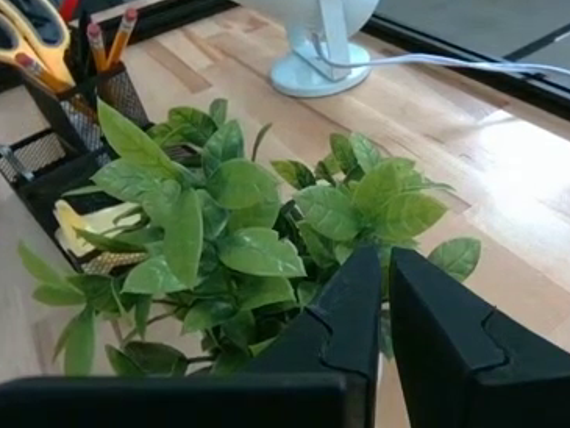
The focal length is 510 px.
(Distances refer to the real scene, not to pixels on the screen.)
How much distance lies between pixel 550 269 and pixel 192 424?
11.77 inches

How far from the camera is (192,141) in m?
0.213

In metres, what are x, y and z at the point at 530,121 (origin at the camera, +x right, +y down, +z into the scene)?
(0.199, -0.075, 0.390)

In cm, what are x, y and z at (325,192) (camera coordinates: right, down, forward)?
(1.2, -0.6, 15.1)

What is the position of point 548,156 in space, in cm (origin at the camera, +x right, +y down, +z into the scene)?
(19.5, -4.2, 35.5)

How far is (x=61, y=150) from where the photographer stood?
1.515ft

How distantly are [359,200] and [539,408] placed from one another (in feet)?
0.387

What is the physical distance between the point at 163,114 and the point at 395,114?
0.775ft

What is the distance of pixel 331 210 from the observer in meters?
0.152

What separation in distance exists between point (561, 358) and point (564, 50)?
2.415m

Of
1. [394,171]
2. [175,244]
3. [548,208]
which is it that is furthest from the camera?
[548,208]

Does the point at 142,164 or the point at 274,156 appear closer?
the point at 142,164

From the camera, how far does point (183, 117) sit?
0.208 metres

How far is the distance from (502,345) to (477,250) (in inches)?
4.57

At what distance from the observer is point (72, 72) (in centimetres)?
39.9

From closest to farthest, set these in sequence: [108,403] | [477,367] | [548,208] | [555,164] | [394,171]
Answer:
[108,403] → [477,367] → [394,171] → [548,208] → [555,164]

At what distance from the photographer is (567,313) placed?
10.38 inches

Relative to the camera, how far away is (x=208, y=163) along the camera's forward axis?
169mm

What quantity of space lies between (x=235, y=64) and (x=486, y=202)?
0.349 metres

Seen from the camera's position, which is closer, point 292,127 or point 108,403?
point 108,403

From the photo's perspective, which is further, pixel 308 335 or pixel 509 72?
pixel 509 72

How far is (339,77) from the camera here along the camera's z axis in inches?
18.87

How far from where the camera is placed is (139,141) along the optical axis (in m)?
0.133
